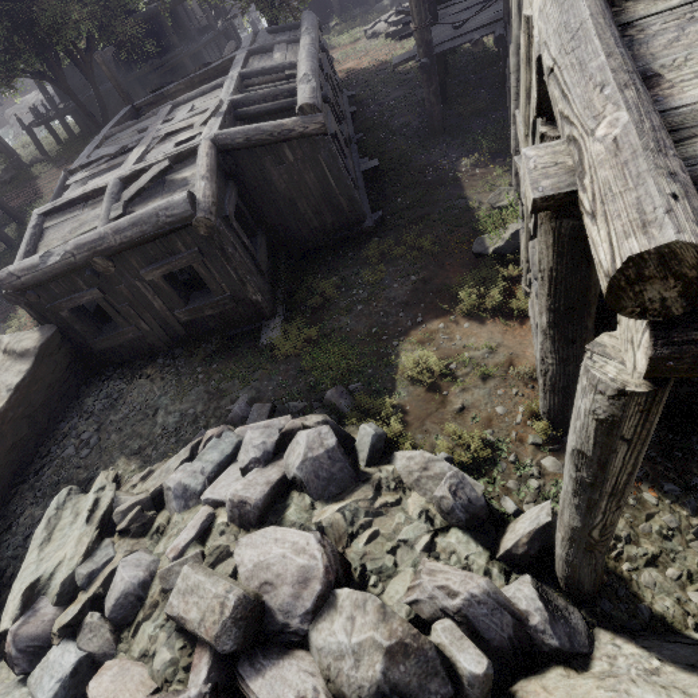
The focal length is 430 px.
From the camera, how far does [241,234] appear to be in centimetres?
858

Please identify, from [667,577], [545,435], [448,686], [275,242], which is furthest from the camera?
[275,242]

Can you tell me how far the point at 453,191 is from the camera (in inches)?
418

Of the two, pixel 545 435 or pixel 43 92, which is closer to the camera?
pixel 545 435

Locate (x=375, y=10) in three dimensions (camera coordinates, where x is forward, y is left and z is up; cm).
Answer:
(2628, -168, 2156)

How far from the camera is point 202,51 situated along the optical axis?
2640cm

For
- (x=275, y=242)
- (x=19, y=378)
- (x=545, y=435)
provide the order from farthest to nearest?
1. (x=275, y=242)
2. (x=19, y=378)
3. (x=545, y=435)

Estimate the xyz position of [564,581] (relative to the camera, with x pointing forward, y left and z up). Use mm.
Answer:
(4532, -2137, -2306)

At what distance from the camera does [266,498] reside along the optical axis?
5.40m

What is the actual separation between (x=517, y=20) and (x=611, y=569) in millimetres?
7579

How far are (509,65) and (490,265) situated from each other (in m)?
5.15

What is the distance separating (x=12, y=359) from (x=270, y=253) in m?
5.78

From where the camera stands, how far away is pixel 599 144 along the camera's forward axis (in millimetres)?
2068

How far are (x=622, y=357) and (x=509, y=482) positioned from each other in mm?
3616

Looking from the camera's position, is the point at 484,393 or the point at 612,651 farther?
the point at 484,393

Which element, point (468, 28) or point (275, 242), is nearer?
point (275, 242)

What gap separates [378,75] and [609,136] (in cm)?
1980

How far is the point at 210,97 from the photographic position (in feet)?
36.8

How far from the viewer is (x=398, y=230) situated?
10.2 metres

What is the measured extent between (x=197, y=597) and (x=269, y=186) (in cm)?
799

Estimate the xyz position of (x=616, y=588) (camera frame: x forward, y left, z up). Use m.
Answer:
(4.75, -2.77, -2.47)

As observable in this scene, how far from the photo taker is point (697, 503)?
503 cm

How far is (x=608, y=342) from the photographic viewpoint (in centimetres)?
255
